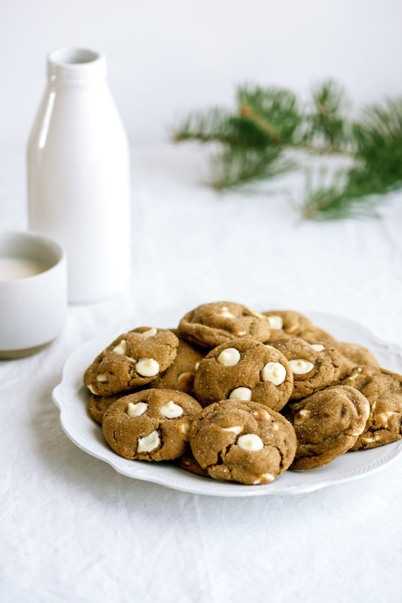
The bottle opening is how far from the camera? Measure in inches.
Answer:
33 inches
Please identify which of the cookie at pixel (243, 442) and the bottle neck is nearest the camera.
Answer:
the cookie
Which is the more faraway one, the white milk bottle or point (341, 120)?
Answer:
point (341, 120)
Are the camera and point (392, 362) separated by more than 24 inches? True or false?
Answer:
true
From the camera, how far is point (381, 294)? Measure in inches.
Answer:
37 inches
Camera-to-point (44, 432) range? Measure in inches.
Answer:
29 inches
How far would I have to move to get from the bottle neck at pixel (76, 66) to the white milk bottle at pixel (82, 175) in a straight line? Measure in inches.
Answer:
4 inches
